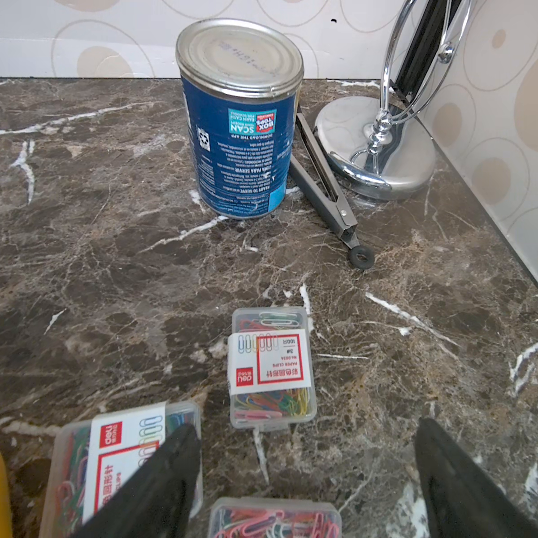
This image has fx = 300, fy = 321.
Input: Trimming one side off the image so that the part of the chrome hook stand located at (379, 148) is cut out, which side goes, the right or left?
Output: right
Input: If a curtain were drawn across the photo starting from the left edge, would the chrome hook stand located at (379, 148) be hidden before the centre is?
Output: no
